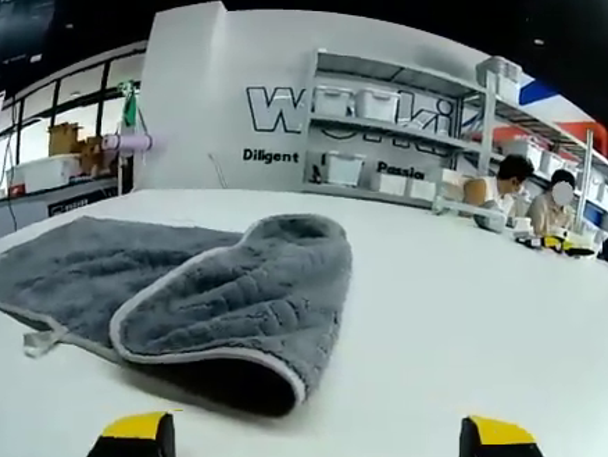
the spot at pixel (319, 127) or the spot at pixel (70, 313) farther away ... The spot at pixel (319, 127).
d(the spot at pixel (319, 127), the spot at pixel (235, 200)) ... 2000 millimetres.
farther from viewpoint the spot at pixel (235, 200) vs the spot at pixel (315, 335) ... The spot at pixel (235, 200).
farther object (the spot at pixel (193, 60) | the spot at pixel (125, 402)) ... The spot at pixel (193, 60).
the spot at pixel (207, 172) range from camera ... 2660 millimetres.
